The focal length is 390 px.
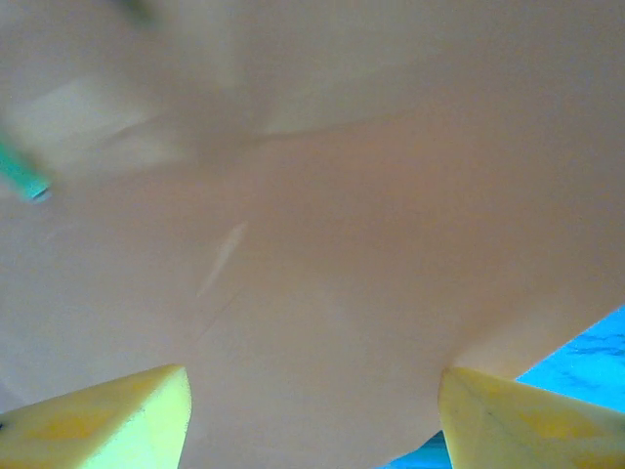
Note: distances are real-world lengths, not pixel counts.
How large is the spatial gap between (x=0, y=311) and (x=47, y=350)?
1.9 centimetres

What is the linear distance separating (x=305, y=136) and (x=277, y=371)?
7.5cm

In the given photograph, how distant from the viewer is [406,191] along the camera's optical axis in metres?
0.078

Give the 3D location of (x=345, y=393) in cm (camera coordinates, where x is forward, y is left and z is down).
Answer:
(11.7, -1.0, 4.7)

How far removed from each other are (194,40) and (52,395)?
0.137 meters

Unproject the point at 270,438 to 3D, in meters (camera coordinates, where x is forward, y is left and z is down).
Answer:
(0.136, 0.015, 0.071)

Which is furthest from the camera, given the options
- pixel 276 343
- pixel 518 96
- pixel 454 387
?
pixel 276 343

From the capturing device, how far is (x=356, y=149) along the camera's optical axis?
0.074 m

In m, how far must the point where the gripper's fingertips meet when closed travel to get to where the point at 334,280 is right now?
0.026

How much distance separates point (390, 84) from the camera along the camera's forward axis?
0.066m

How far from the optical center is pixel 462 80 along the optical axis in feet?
0.208

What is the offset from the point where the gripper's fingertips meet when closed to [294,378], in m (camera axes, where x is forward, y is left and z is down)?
(0.024, 0.006, 0.007)

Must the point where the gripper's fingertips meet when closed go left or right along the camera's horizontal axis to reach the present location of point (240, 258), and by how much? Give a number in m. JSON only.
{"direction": "left", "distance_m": 0.018}

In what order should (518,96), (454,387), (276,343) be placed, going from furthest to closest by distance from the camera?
(276,343), (454,387), (518,96)

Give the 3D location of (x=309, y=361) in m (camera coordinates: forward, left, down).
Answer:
(0.112, 0.001, 0.036)

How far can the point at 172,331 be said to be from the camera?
0.116 meters

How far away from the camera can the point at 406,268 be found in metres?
0.089

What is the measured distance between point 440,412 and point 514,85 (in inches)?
2.94

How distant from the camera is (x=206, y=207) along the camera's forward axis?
88 mm

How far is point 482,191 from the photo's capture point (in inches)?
2.95

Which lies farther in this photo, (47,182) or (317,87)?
(47,182)

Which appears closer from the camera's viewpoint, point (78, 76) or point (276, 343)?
point (78, 76)

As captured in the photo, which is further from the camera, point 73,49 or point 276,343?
point 276,343

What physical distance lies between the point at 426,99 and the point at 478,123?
0.034 feet

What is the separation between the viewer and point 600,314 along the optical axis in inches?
3.45

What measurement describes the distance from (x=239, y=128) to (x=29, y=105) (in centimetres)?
4.4

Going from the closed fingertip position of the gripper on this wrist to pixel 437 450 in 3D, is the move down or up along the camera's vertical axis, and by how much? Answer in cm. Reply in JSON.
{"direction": "down", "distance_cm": 4.2}
